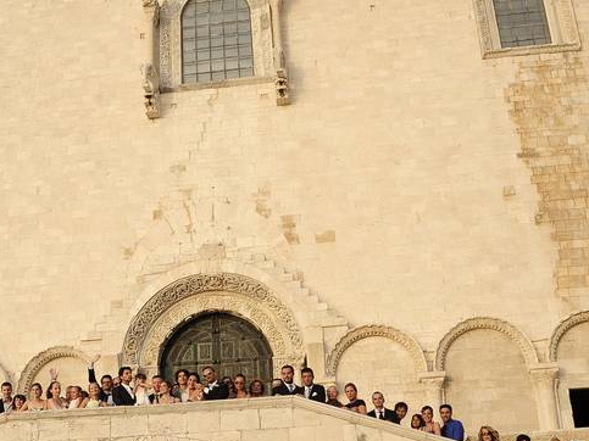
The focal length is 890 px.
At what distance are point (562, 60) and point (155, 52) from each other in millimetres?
7572

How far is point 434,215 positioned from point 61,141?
7.11 m

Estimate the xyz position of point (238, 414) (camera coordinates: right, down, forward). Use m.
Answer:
(-0.67, 2.32, 10.49)

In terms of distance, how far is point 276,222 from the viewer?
51.9 ft

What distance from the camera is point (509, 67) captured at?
55.5 feet

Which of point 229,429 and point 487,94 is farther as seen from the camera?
point 487,94

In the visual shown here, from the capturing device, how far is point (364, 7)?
17527 mm

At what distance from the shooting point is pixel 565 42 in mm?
17146

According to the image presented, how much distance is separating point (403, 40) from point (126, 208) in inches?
240

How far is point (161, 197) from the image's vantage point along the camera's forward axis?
53.0 ft

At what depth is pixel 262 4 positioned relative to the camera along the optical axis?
17641mm

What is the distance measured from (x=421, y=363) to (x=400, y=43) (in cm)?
619

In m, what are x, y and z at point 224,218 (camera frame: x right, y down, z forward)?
(-1.25, -0.03, 15.94)

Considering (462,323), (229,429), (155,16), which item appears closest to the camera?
(229,429)

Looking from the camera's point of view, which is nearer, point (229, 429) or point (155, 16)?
point (229, 429)

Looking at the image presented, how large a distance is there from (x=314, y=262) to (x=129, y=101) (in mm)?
4911

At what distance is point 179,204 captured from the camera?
16.1 m

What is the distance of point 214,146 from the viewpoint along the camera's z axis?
1654cm

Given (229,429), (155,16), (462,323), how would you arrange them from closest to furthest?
(229,429), (462,323), (155,16)

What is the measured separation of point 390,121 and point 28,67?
23.9 ft

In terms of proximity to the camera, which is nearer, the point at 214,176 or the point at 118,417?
the point at 118,417

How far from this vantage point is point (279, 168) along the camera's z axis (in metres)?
16.3

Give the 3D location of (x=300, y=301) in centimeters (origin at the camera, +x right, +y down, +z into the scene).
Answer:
(9, 138, 1511)
